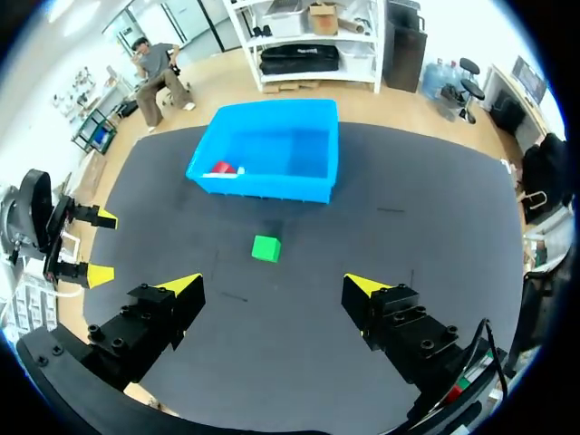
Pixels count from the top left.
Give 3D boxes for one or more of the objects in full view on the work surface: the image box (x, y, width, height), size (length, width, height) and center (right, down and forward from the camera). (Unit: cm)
green cube: [252, 236, 29, 27]; [3.3, 3.2, 2.8]; [-3.1, 4.6, 26.4] cm
blue plastic bin: [186, 100, 152, 103]; [22.7, 17.2, 6.9]; [-3.8, -11.6, 30.2] cm

